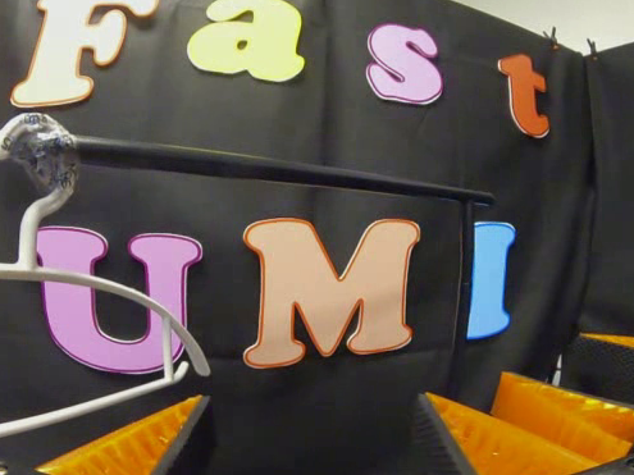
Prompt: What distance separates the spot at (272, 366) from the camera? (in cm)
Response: Roughly 66.0 cm.

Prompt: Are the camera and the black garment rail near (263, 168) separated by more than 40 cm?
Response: No

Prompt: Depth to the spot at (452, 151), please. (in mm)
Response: Estimated at 800 mm.

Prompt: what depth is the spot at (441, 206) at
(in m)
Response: The spot at (441, 206) sits about 0.778 m away.

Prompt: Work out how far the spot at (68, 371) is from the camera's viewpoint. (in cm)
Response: Looks like 57.4 cm.

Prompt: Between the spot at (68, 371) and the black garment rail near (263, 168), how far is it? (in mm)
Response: I get 592 mm.

